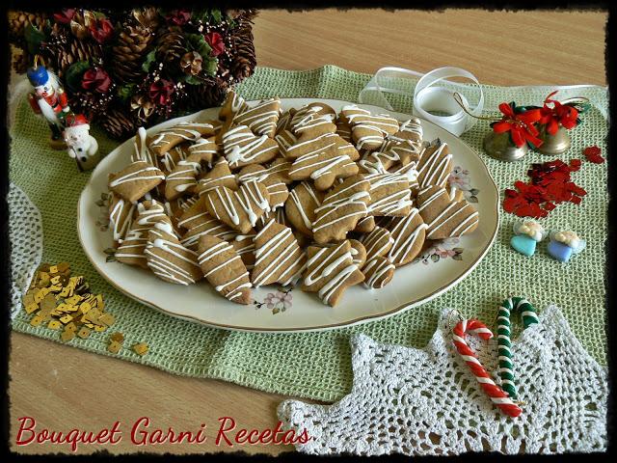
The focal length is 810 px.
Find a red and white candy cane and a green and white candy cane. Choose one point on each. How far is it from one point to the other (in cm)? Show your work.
Red and white candy cane: at (478, 367), depth ~ 55.2 cm
Green and white candy cane: at (506, 340), depth ~ 56.4 cm
Gap across the image ~ 2.7 cm
Depth gap = 56.4 - 55.2 = 1.2 cm
Total distance = sqrt(gap across the image**2 + depth gap**2) = sqrt(2.7**2 + 1.2**2) = 3.0 cm
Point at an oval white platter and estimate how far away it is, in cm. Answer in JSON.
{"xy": [297, 301], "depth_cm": 57.8}
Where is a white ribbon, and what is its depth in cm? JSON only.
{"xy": [444, 97], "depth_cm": 73.0}
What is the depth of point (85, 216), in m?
0.631
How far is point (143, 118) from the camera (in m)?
0.691
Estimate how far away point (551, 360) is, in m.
0.564
